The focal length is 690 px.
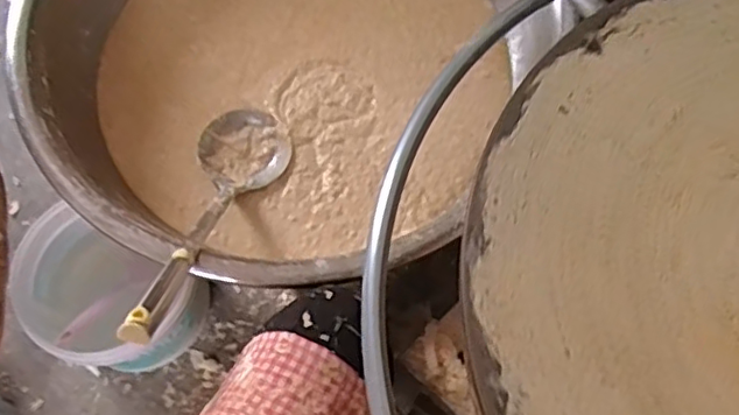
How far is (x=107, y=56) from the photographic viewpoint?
2.836 ft

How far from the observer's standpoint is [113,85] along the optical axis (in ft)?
2.80

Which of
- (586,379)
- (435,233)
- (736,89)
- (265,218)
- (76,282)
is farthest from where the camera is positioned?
(76,282)

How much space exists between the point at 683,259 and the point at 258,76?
549mm

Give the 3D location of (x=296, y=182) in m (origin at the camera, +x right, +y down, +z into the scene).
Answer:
(-0.084, -0.029, 0.802)

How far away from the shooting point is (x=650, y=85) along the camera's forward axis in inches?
21.17

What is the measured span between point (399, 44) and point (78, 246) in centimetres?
54.7

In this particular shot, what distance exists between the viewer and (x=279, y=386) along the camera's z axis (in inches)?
21.24

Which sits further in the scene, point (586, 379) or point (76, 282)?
point (76, 282)

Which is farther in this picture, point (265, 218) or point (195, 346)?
point (195, 346)

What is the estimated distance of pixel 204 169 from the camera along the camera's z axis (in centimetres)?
80.2

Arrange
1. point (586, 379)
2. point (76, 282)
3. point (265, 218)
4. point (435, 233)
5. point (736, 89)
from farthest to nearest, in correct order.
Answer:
point (76, 282) > point (265, 218) > point (435, 233) > point (736, 89) > point (586, 379)

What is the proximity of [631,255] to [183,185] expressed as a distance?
51.2 centimetres

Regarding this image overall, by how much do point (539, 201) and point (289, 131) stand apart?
39.8cm

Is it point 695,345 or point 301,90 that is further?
point 301,90

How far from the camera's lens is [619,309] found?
468 millimetres

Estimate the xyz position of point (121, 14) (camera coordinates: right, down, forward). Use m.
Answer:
(-0.312, -0.243, 0.873)

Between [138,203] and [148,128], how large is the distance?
0.338 feet

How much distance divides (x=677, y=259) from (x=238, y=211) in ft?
1.57

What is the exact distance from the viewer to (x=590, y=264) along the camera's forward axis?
48.2cm

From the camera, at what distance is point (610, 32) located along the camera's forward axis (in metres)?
0.56

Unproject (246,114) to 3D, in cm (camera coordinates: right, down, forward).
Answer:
(-14.8, -11.1, 83.0)

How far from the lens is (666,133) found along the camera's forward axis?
0.52 m
